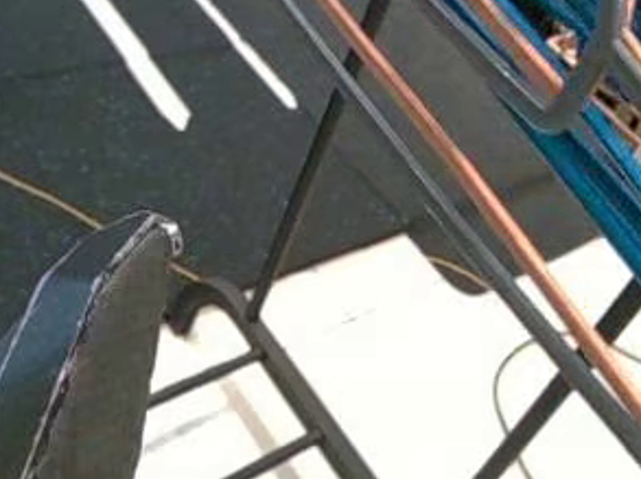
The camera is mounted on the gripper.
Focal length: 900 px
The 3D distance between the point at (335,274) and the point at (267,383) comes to 19 cm.
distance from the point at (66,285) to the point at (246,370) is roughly 97 cm
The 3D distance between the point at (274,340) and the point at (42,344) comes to 91 cm.
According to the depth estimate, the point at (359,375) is 109 cm from the camera.
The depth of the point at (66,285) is 9 cm.
